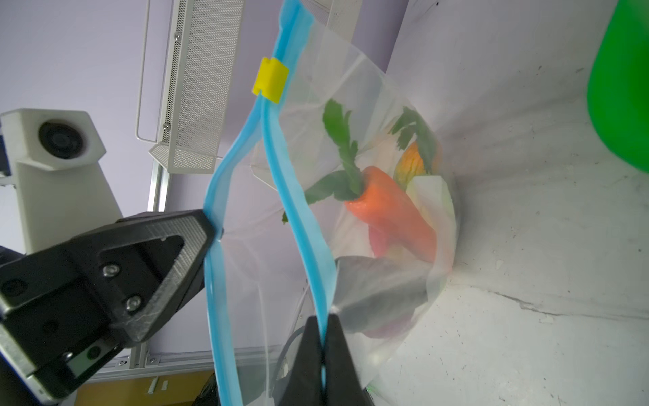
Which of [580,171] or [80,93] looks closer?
[580,171]

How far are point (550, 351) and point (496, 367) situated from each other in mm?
53

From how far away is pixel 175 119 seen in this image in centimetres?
29.8

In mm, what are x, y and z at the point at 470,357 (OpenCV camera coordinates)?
(169, 170, 256)

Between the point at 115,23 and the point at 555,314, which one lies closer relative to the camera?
the point at 555,314

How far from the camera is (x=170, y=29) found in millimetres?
379

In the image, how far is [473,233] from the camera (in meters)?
0.28

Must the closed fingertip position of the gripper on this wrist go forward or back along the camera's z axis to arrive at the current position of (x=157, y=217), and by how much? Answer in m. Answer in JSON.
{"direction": "forward", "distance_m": 0.028}

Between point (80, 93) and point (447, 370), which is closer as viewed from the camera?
point (447, 370)

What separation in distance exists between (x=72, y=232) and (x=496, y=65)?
1.437 feet

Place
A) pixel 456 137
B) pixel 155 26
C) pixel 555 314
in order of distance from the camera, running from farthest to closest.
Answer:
pixel 155 26 > pixel 456 137 > pixel 555 314

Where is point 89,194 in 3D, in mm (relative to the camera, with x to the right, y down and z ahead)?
(-152, -1, 150)

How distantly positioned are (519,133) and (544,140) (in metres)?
0.03

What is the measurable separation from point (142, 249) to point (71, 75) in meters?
0.43

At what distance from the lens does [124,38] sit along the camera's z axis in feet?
1.23

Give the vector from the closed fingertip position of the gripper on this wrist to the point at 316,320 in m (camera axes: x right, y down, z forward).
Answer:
(-0.001, -0.005, -0.006)

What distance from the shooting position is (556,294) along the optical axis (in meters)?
0.20

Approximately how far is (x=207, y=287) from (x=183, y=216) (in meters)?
0.04

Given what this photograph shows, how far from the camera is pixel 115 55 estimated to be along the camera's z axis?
37.8 centimetres

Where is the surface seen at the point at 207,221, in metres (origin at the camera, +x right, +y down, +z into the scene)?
(-0.059, 0.012, 0.118)

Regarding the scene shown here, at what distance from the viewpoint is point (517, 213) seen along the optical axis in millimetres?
240

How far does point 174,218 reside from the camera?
0.12 metres

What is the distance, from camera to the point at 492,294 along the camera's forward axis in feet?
0.81

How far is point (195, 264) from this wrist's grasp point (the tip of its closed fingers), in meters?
0.07

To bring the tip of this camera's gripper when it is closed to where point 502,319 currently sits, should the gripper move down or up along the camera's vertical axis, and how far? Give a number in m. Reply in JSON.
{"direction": "down", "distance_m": 0.069}

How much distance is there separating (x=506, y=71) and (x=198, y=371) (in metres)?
0.93

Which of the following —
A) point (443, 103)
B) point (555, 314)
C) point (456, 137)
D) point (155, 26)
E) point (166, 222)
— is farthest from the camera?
point (155, 26)
